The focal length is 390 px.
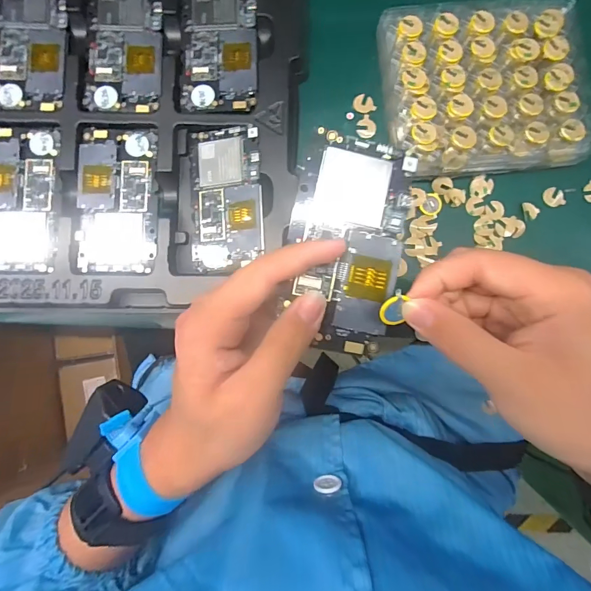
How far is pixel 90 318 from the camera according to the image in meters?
0.335

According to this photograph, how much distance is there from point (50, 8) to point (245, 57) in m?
0.181

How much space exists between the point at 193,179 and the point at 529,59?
0.307 m

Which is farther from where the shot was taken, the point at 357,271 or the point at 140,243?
the point at 140,243

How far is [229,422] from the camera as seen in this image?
20.8 cm

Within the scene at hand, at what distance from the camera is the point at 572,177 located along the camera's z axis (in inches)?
13.42

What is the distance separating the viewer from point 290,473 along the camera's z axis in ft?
0.972

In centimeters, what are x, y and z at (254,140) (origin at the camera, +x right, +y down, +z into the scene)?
(-3.5, -13.5, 33.1)

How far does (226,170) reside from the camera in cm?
33.5

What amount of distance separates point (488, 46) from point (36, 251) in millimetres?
426

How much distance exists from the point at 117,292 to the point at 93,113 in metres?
0.161

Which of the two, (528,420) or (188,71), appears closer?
(528,420)

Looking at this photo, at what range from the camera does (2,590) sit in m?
0.255

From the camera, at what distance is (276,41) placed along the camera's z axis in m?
0.330

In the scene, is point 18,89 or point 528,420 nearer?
point 528,420

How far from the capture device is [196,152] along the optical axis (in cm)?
34.3

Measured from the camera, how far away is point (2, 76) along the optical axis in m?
0.345

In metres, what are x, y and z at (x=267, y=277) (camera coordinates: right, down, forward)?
(-0.014, -0.010, 0.206)

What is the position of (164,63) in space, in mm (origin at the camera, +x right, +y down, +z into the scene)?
(-115, -207, 339)

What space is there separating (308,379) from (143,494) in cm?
24.6

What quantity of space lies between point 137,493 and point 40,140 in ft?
0.996
